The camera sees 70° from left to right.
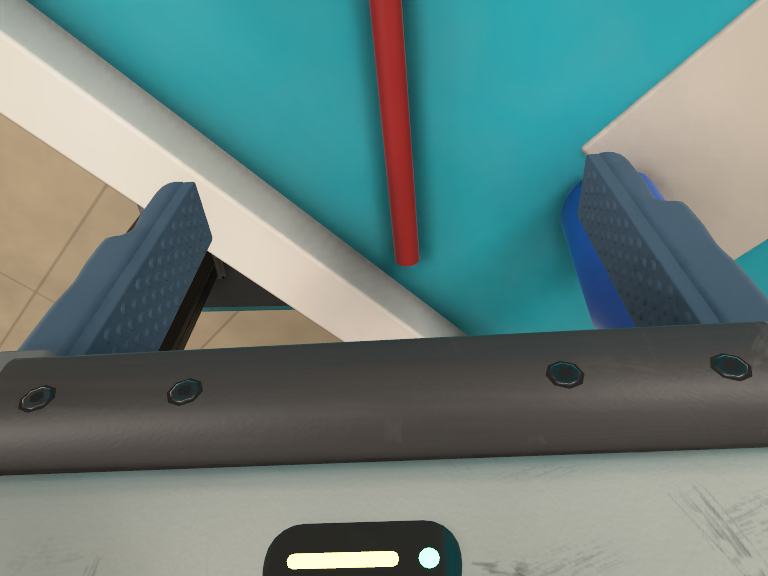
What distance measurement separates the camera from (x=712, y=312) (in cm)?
9.7

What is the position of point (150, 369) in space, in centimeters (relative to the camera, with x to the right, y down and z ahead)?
(-3.3, 1.2, 7.8)

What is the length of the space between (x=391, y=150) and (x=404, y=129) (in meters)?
0.01

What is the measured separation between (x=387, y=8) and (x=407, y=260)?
11.0 centimetres

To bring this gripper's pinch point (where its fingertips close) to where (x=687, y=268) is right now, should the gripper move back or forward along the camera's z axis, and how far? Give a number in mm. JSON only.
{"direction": "back", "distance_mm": 55}

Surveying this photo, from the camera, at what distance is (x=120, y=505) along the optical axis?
0.06 meters

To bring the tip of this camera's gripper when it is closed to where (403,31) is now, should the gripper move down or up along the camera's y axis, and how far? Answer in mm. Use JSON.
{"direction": "up", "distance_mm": 71}

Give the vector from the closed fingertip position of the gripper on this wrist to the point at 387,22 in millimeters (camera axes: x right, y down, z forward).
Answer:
(0, -71, 41)

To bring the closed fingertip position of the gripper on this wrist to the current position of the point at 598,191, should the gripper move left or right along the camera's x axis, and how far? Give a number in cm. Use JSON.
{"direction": "right", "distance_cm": 5.4}

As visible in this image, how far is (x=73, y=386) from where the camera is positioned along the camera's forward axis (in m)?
0.08

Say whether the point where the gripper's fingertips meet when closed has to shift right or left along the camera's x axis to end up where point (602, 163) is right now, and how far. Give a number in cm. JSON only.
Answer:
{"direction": "right", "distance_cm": 5.7}

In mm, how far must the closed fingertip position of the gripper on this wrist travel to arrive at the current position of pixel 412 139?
89

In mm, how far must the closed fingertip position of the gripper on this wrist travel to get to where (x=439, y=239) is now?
113

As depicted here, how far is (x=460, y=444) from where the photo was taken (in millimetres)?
64

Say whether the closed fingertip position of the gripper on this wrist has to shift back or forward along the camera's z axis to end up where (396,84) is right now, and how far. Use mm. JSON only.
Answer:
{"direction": "forward", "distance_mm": 54}

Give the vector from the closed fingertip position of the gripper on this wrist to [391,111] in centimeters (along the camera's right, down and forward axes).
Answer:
(0.2, -4.5, 6.1)

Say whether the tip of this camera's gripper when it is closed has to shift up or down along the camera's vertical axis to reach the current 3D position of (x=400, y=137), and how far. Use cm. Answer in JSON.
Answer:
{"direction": "up", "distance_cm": 3.6}

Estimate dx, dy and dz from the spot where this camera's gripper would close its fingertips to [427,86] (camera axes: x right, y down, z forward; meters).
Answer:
(0.017, -0.057, 0.066)

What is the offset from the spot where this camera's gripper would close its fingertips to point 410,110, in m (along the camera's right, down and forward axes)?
(0.010, -0.049, 0.072)
